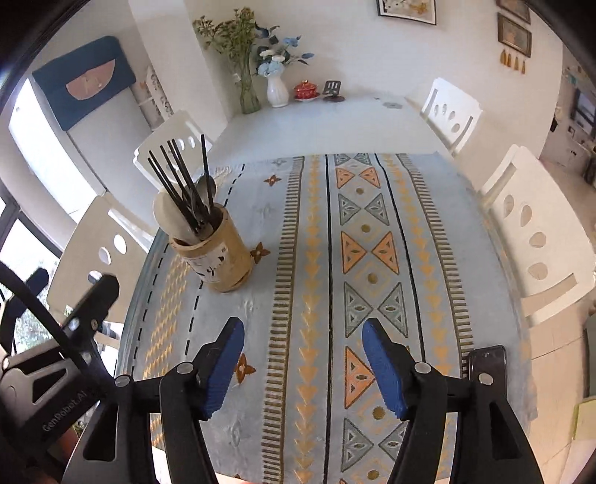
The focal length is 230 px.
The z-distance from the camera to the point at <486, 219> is 352 millimetres.
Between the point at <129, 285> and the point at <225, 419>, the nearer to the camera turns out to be the point at <225, 419>.
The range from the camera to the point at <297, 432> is 239 millimetres.
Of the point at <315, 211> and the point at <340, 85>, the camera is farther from the point at <340, 85>.
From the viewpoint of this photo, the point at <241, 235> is 427 millimetres away.
